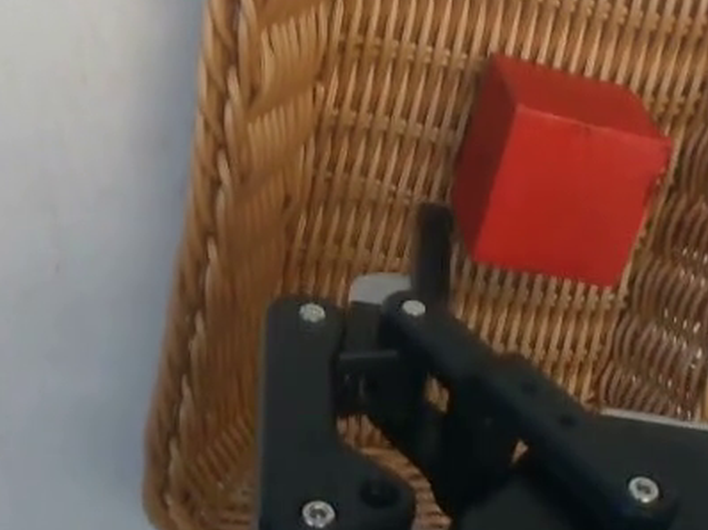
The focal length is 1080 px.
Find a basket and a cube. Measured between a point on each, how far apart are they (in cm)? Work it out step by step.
Basket: at (221, 292), depth: about 33.3 cm
Cube: at (561, 168), depth: about 31.9 cm
Gap across the image: about 10.9 cm
Depth gap = 33.3 - 31.9 = 1.4 cm
Distance = sqrt(gap across the image^2 + depth gap^2) = sqrt(10.9^2 + 1.4^2) = 11.0 cm
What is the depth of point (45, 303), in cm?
38.8
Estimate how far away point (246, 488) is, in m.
0.392
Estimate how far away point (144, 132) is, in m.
0.359
